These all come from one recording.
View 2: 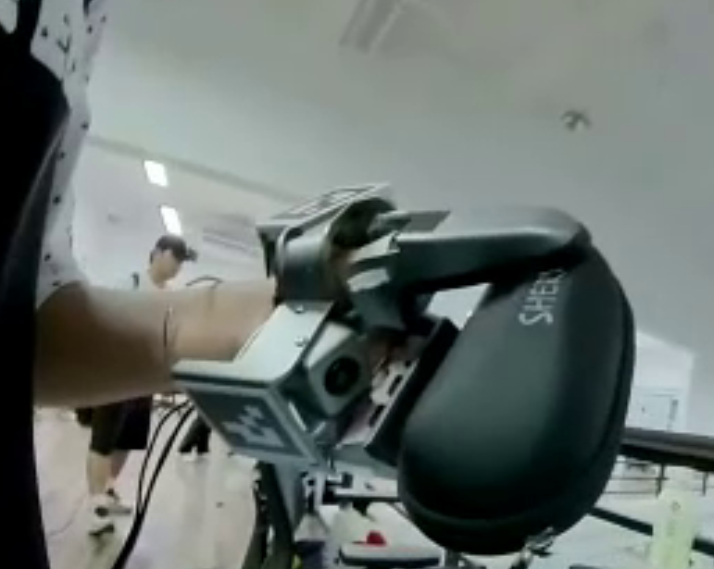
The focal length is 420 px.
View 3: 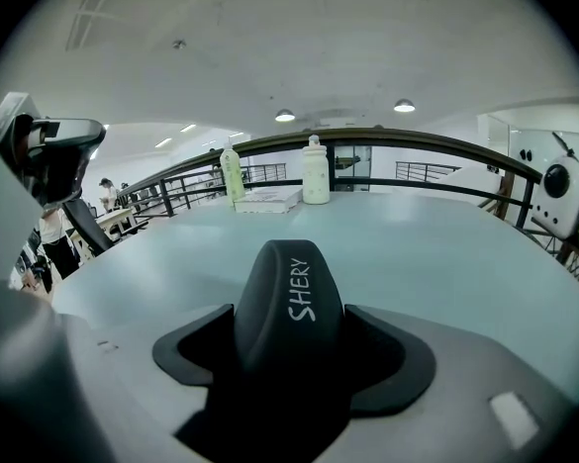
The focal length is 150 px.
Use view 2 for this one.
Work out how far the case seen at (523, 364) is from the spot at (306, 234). 0.13 metres
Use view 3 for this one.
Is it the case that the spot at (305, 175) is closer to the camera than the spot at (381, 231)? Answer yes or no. No
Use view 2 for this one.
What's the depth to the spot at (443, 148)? 3.55 metres
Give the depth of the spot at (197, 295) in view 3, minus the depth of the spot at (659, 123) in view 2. -2.60 metres
